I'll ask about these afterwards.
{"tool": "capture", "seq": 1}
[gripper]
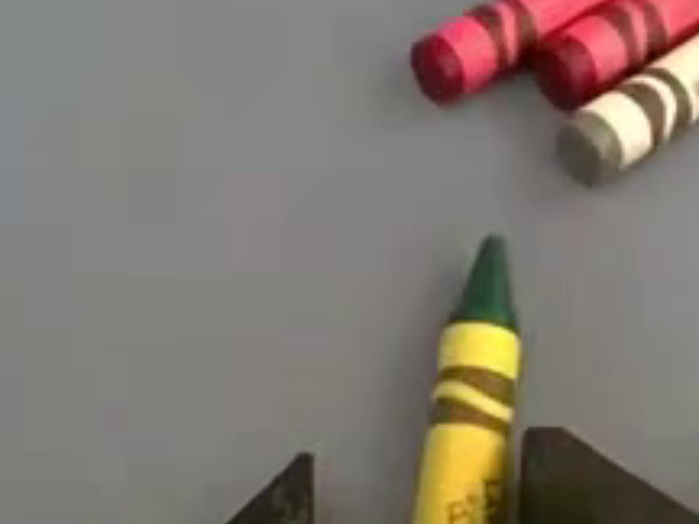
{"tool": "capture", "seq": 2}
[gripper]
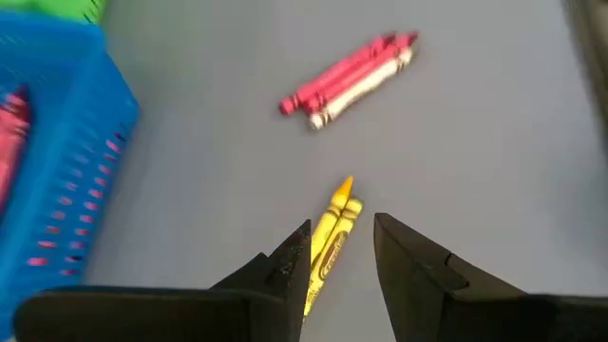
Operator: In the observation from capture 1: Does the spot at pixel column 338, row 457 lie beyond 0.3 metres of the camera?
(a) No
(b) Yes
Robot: a
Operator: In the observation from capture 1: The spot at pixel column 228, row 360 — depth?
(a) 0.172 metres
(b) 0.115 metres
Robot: b
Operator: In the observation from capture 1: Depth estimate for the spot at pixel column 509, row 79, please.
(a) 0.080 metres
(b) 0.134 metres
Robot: b
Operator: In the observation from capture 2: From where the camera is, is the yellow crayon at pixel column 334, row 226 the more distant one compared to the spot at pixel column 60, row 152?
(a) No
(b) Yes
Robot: b
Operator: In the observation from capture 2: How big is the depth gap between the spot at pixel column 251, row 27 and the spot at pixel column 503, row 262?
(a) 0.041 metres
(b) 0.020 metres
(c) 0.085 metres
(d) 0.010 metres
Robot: a
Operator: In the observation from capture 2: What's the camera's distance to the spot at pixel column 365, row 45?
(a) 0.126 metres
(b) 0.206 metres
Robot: b
